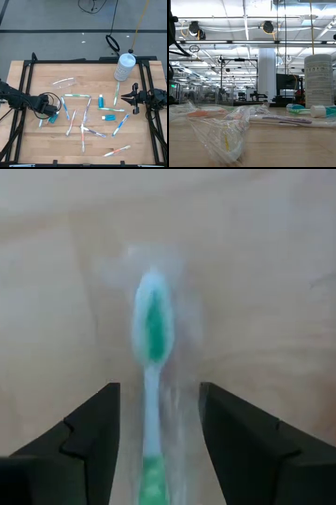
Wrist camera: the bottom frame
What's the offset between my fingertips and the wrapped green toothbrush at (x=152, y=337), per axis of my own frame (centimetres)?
left: 0.2 centimetres, up: 1.9 centimetres, forward: 0.7 centimetres
